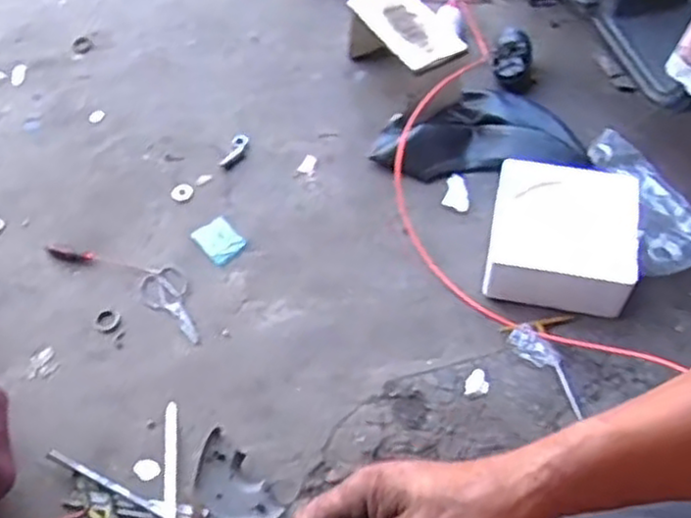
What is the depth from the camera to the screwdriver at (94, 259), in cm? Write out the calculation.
Opposite edges: (45, 250), (159, 271)
Real span parallel to the image plane ≈ 27.5 cm
Span in pixels = √((159 − 45)² + (271 − 250)²) = 116 px
Focal length ≈ 740 px
Depth = focal length × real span / span in pixels = 740 × 27.5 / 116 = 175.4 cm
